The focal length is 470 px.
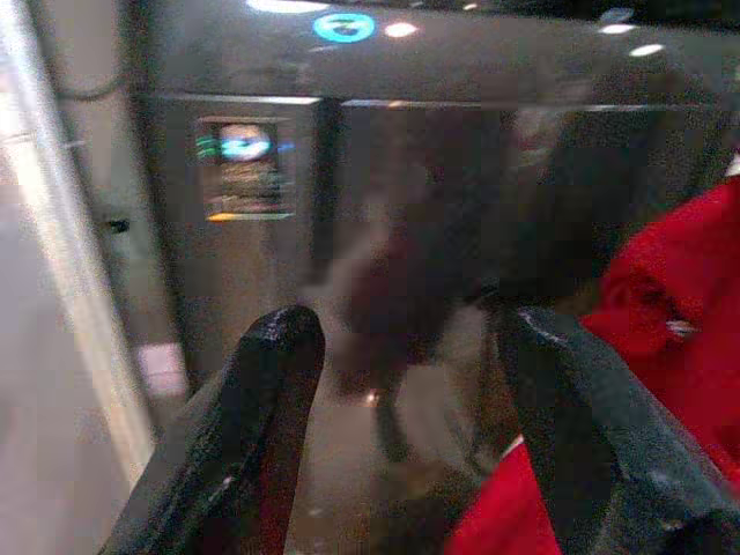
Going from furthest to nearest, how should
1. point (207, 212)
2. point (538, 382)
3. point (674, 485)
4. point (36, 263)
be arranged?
point (207, 212), point (36, 263), point (538, 382), point (674, 485)

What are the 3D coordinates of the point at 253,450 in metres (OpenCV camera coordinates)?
(-0.015, 0.022, 0.061)

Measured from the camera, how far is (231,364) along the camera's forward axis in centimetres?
7.5

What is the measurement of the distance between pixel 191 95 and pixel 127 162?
53mm

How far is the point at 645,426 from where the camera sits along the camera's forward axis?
0.062 meters

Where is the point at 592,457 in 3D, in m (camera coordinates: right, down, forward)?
(0.030, 0.024, 0.064)

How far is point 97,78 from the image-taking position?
0.221 meters

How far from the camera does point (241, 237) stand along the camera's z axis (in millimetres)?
261

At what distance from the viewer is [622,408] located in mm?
64

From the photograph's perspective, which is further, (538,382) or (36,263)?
(36,263)

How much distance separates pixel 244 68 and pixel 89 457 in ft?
0.699

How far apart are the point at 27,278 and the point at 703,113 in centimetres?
43.0

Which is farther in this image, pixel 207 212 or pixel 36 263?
pixel 207 212

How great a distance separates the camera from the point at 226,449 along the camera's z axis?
0.061m

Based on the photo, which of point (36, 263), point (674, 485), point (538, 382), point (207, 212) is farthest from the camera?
point (207, 212)

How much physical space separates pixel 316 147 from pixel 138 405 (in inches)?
7.89

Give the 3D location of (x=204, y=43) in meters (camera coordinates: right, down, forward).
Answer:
(-0.076, -0.107, 0.210)

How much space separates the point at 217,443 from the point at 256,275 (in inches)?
8.76

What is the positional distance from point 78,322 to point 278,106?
148 mm

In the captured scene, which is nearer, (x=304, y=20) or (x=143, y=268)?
(x=304, y=20)

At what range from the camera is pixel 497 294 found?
1.148 feet

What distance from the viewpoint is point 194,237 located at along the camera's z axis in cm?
25.7

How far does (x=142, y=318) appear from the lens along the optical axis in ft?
0.954
